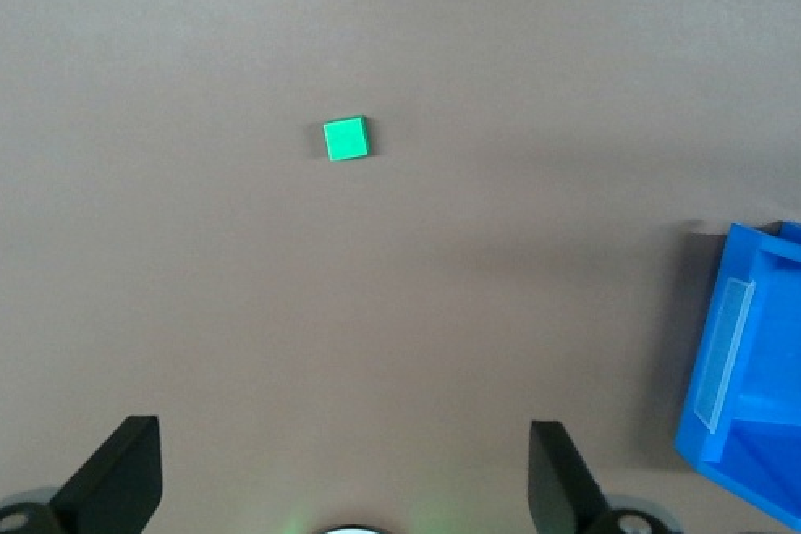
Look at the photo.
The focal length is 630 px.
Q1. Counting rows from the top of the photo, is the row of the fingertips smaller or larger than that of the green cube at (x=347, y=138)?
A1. larger

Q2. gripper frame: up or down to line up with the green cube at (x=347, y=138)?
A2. up

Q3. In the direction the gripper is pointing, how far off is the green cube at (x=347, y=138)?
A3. ~42.9 centimeters

